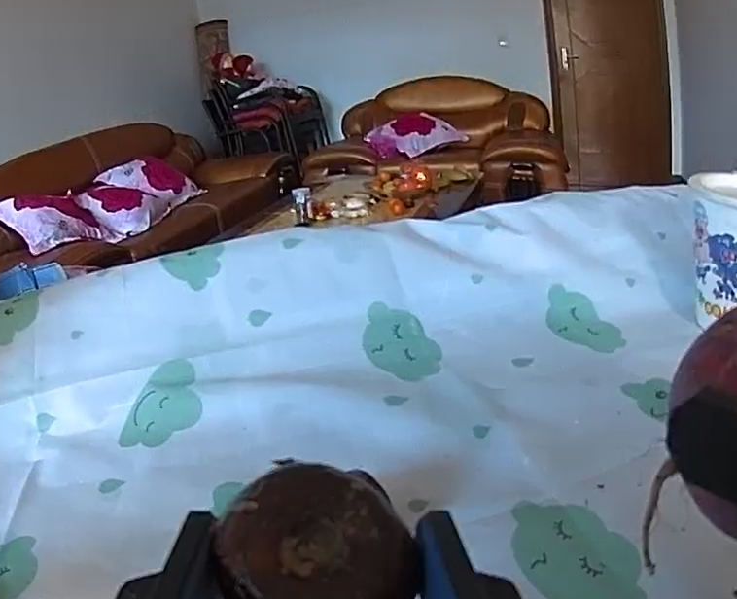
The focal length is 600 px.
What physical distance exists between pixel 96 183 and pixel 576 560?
2.966 m

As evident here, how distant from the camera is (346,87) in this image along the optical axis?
4218mm

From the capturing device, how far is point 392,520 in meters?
0.107

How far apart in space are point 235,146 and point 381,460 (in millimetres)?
3983

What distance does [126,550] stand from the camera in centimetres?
21.6

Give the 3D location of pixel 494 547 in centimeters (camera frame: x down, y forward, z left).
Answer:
(9.1, 20.5, -4.9)

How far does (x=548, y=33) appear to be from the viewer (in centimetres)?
379.9

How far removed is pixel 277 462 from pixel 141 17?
13.661 ft

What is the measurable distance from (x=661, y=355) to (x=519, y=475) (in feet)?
0.479

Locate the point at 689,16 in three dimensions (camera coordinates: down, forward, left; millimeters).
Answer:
(-1961, 3256, -2169)

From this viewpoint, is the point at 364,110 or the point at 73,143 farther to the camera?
the point at 364,110

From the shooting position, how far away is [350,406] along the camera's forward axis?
301 millimetres

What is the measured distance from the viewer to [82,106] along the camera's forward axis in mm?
3103

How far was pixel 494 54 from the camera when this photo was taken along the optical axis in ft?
12.858

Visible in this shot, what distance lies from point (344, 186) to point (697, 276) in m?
2.132

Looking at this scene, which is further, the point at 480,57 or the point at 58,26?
the point at 480,57

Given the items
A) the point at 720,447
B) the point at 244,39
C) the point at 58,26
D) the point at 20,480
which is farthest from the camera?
the point at 244,39

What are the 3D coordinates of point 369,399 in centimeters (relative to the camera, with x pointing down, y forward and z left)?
(5.1, 30.6, -0.1)

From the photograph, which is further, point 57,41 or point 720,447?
point 57,41

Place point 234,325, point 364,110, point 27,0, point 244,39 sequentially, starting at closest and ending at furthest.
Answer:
point 234,325
point 27,0
point 364,110
point 244,39

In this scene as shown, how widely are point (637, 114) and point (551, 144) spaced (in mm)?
1119

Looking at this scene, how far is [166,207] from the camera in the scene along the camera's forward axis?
2.722 metres

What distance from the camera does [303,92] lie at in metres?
4.092
